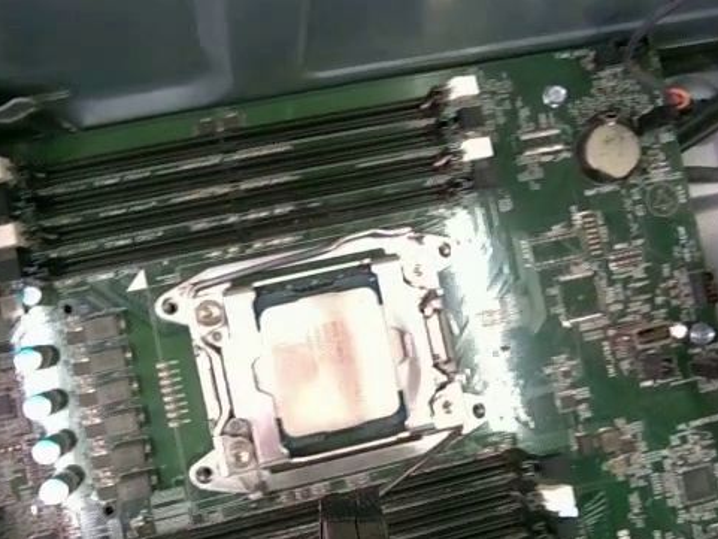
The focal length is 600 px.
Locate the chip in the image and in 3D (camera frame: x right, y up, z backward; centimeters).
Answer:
[329,371], at (-1.0, -3.3, -18.9)

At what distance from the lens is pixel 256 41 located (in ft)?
0.543

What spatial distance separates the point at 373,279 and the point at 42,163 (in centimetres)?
11.4

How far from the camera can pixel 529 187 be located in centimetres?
21.5

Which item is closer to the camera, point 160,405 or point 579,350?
point 160,405

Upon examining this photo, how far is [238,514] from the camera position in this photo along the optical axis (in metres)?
0.187

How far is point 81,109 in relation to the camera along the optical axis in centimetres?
18.4

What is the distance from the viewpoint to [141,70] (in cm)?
17.0

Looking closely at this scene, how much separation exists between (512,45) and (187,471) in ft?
0.592

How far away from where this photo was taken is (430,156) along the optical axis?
0.671 ft

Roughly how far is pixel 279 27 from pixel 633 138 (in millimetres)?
132

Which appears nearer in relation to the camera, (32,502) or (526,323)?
(32,502)

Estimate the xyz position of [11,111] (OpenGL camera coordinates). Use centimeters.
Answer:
(-10.1, 4.6, -16.6)

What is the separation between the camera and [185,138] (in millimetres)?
192

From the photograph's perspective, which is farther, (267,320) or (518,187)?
(518,187)

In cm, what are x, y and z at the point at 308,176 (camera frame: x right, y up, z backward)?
(-1.7, 3.1, -19.9)

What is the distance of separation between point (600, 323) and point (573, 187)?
4.9cm

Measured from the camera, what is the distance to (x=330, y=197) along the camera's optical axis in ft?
0.658
